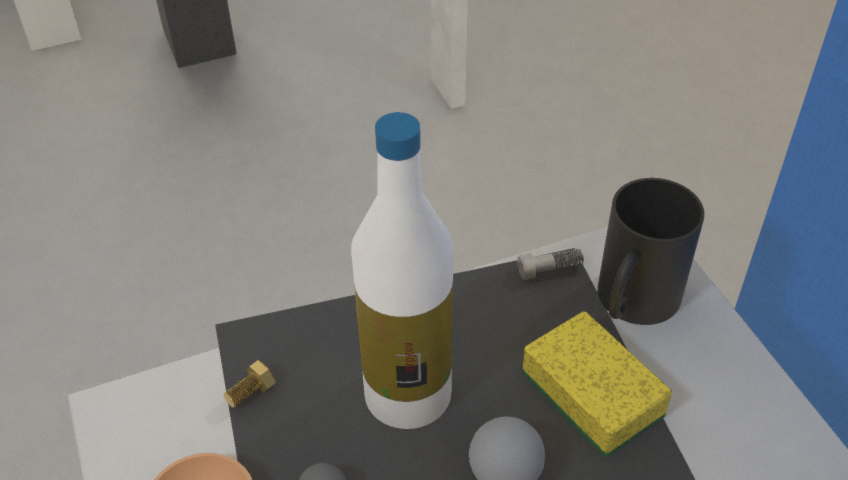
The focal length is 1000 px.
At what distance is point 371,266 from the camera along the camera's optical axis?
0.716 m

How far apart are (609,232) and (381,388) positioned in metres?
0.248

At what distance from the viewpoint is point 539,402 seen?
865mm

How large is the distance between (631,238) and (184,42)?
189.6 centimetres

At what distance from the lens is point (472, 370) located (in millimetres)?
890

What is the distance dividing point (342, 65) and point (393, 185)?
193.6 cm

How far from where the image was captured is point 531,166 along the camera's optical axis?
89.82 inches

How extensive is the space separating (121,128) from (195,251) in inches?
18.71

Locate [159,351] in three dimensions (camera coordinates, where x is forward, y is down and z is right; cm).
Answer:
(192.4, 21.6, -51.2)

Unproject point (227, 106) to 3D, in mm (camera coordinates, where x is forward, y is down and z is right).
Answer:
(2446, -328, -483)

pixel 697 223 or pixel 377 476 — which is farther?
pixel 697 223

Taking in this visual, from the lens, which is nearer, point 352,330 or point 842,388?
point 352,330

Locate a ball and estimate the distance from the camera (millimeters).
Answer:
(507, 451), 765 millimeters

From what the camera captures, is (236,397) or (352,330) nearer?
(236,397)

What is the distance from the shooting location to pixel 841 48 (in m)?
0.943

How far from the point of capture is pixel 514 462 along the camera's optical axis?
76.4 centimetres

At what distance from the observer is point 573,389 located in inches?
32.62

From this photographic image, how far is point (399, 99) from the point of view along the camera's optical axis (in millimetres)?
2458
